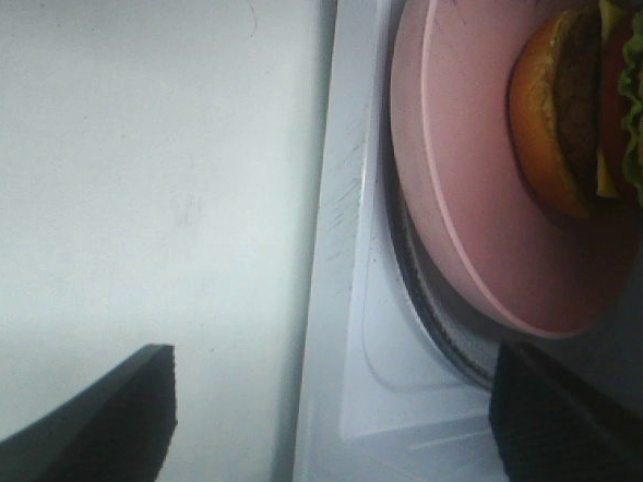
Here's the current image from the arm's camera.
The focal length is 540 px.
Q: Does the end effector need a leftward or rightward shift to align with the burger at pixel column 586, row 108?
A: right
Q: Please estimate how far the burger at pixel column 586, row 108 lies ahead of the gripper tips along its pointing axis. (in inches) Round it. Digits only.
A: 6
